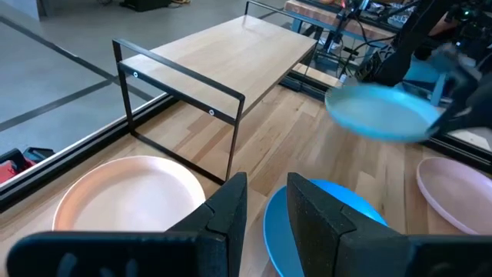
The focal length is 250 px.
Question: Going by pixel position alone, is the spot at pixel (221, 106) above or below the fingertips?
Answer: above

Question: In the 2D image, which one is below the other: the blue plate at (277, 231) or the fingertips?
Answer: the blue plate at (277, 231)

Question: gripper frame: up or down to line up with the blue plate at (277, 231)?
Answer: down

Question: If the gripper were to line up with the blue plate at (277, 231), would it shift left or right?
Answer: right

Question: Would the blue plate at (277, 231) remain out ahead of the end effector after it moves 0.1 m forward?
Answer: yes

